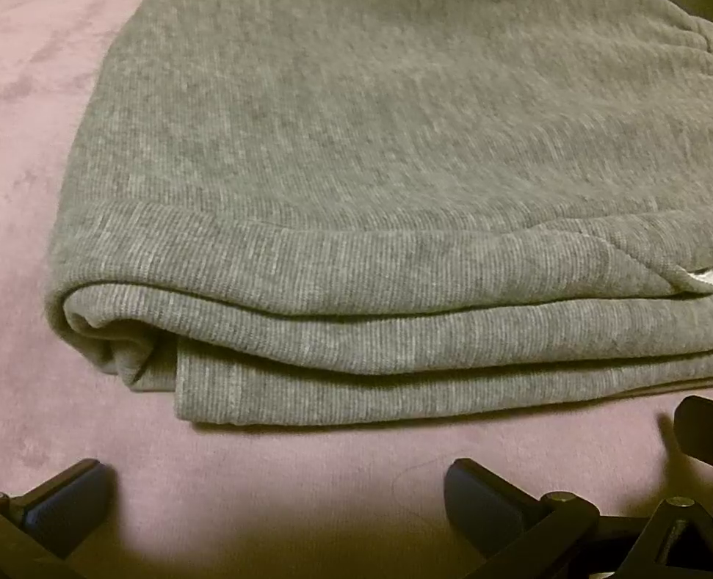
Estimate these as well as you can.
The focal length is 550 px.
Please compute the straight-line distance between pixel column 208, row 69 and the grey pants at column 381, row 155. Give it in inches. Reply in plain English.
Answer:
The estimated distance from the grey pants at column 381, row 155 to pixel column 208, row 69 is 2.9 inches.
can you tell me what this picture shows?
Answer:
a folded grey knit garment lies on a soft pink surface, with black gripper fingers showing at the bottom.
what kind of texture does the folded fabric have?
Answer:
it has a fine ribbed knit with a flecked, heathered look.
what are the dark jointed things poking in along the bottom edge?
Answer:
they look like the black fingers of a robot gripper.
Depth to pixel column 303, row 287, please. Give it in inches. Reply in plain English.
Answer:
From where the picture was taken, pixel column 303, row 287 is about 5.4 inches away.
In this picture, how far from the camera is the grey pants at column 381, row 155 (inches)? Reply in plain English.
Answer:
The scene depth at the grey pants at column 381, row 155 is 7.1 inches.
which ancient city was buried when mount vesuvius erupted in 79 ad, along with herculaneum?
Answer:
pompeii
